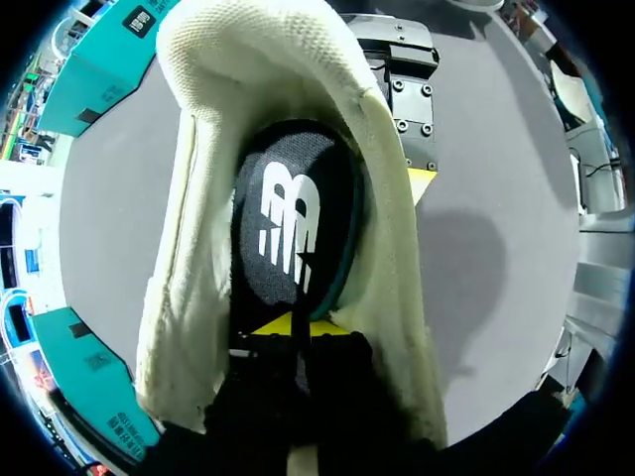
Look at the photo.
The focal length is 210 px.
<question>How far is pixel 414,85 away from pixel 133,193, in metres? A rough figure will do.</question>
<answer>Roughly 0.25 m.</answer>
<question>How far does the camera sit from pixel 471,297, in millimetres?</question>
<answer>Somewhere near 120 mm.</answer>
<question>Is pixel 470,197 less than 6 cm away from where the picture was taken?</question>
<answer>No</answer>
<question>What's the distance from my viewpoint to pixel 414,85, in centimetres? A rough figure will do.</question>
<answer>Depth: 7 cm.</answer>
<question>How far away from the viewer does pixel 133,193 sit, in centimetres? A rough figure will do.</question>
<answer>16 cm from the camera.</answer>
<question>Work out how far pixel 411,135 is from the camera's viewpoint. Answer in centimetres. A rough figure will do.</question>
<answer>Pixel 411,135 sits about 8 cm away.</answer>
